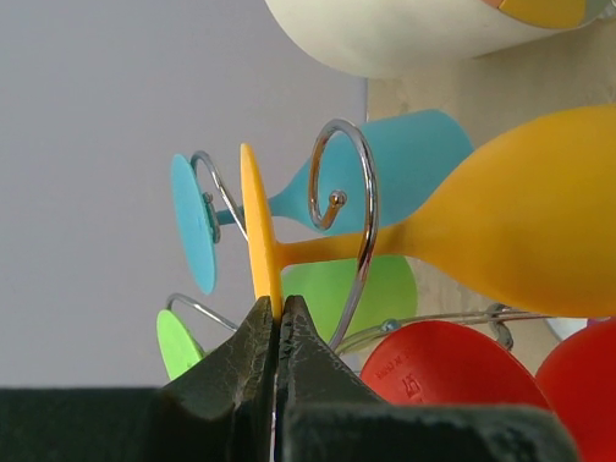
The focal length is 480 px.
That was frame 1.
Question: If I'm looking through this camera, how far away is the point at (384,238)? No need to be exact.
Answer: 163mm

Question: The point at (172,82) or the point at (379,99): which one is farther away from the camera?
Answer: the point at (379,99)

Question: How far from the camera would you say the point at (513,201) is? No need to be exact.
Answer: 151mm

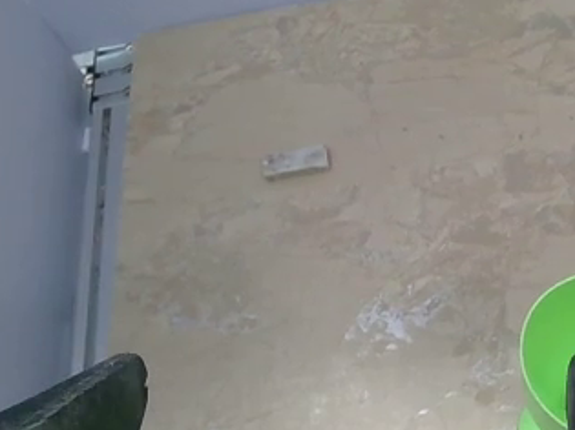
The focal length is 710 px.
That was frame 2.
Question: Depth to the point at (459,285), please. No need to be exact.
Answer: 515mm

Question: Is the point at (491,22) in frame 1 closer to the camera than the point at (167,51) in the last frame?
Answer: yes

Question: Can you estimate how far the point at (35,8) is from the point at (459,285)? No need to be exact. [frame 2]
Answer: 474mm

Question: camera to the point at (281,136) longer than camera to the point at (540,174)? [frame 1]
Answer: yes

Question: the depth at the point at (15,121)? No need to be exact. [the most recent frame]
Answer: 627mm

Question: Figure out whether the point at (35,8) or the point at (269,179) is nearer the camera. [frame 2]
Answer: the point at (269,179)

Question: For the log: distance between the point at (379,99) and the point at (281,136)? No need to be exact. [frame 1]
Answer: 137mm

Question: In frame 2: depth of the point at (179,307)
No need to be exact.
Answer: 569mm

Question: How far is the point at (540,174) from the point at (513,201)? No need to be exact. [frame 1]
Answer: 12mm

